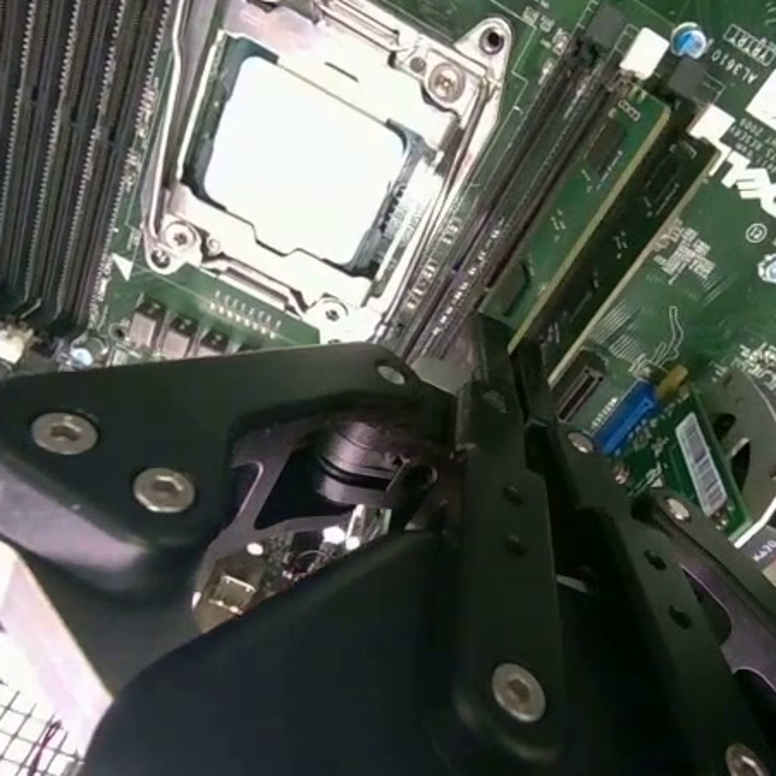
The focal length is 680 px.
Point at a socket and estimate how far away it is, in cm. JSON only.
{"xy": [312, 152], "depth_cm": 16.8}
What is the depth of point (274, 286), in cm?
19.2
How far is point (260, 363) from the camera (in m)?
0.10
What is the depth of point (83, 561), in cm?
6.7
